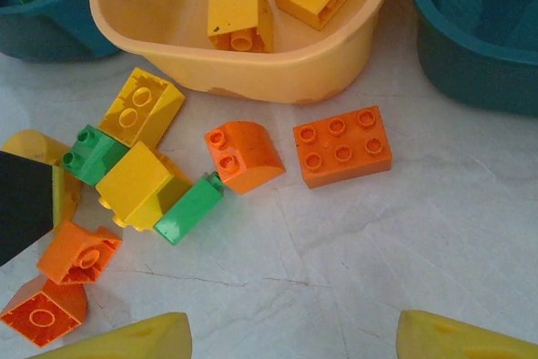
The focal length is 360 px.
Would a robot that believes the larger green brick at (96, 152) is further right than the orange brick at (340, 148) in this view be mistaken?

yes

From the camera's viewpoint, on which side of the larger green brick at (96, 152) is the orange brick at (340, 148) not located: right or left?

left

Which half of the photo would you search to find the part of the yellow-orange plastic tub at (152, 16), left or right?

left

